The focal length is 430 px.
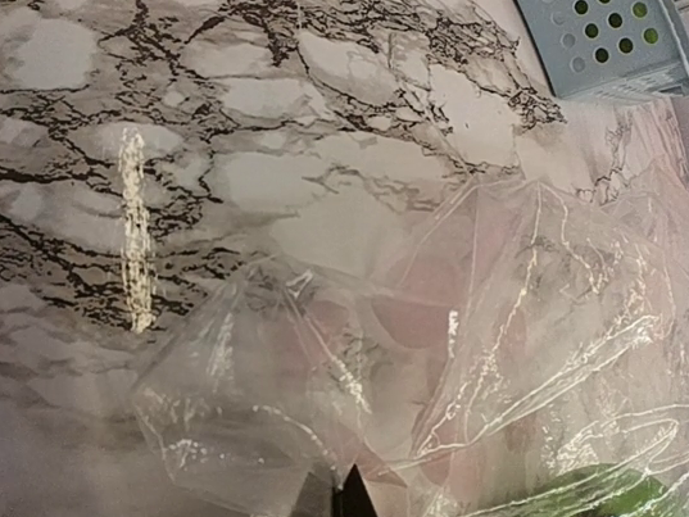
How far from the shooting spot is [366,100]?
0.135 metres

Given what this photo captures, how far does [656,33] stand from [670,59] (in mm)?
15

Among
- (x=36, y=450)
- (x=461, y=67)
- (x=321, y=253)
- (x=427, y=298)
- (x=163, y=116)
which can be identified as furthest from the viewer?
(x=461, y=67)

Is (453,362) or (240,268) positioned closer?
(240,268)

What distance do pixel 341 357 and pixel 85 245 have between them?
7.3 centimetres

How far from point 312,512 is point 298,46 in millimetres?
123

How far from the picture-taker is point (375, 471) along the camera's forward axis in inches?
4.73

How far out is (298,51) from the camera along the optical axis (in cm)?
12.1

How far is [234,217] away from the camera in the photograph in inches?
4.09

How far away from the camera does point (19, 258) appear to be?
0.240 ft

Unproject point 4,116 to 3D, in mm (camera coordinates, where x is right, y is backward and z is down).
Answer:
(-76, -72, -32)

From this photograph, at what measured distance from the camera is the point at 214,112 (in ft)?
0.340

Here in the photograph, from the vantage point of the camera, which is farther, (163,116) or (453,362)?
(453,362)

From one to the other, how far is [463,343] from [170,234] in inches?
4.31

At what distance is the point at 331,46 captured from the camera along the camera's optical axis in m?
0.129

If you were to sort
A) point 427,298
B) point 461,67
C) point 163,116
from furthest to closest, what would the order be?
point 461,67 → point 427,298 → point 163,116

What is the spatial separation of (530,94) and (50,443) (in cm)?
24.6

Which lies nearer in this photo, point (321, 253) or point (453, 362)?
point (321, 253)

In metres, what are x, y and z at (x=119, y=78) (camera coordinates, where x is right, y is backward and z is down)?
(-0.054, -0.089, -0.044)

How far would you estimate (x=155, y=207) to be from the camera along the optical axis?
3.65 inches

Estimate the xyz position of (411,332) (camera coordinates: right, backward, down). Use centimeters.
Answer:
(2.1, -13.7, 2.4)

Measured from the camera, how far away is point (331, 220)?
121mm

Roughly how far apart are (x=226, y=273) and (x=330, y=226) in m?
0.034
